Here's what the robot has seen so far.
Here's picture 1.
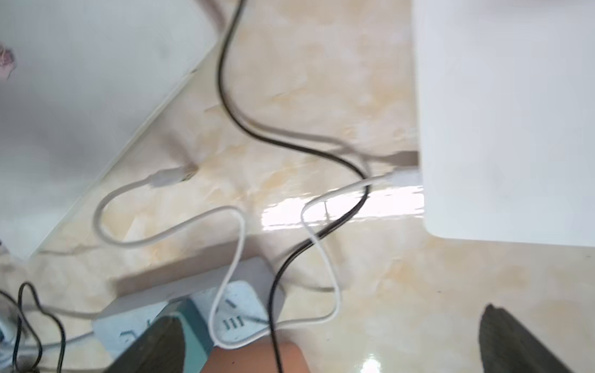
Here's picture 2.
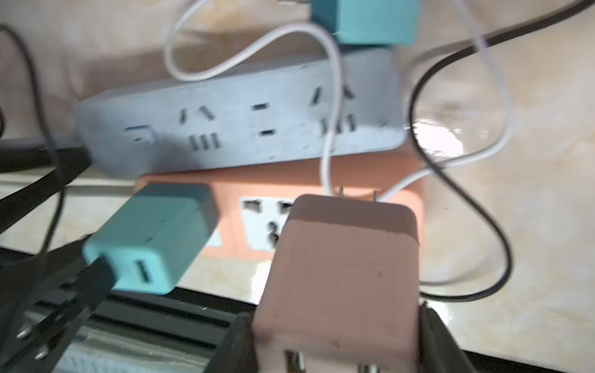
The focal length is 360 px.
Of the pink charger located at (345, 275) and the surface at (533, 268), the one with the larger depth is the surface at (533, 268).
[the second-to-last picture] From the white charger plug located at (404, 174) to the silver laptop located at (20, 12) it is 27 cm.
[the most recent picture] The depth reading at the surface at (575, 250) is 19 cm.
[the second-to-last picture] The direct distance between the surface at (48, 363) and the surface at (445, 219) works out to 46 cm.
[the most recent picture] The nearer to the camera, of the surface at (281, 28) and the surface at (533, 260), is the surface at (281, 28).
